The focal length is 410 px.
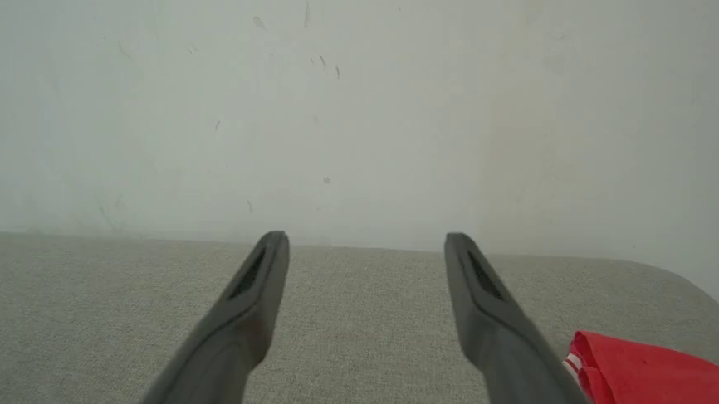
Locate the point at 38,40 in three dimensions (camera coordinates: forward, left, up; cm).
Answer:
(57.5, 45.8, 23.1)

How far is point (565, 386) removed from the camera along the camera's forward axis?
64 millimetres

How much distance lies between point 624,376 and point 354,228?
415 millimetres

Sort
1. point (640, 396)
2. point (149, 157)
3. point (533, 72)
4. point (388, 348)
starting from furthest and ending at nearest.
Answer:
point (149, 157) → point (533, 72) → point (388, 348) → point (640, 396)

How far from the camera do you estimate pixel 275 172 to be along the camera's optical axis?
2.001 ft

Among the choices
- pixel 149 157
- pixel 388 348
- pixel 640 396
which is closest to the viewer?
pixel 640 396

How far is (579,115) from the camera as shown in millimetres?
507

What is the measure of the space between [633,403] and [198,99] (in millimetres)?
581

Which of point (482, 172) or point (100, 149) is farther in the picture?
point (100, 149)

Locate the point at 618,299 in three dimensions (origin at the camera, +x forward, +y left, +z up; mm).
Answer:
(394, -252, -95)

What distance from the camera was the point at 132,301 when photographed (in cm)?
38.8

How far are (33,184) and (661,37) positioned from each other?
947 millimetres

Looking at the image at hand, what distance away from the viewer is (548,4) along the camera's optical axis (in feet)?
1.497

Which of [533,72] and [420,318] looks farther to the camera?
[533,72]

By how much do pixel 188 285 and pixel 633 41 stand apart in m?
0.561

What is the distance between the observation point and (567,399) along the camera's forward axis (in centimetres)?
6.2

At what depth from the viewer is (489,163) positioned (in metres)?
0.553

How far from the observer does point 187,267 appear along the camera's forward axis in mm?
455

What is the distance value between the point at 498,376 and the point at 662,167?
22.89 inches

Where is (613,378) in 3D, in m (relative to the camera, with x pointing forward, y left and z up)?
(0.264, -0.166, -0.116)

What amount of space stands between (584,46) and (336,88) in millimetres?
304

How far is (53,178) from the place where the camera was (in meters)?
0.683

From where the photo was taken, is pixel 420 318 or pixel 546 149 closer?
pixel 420 318
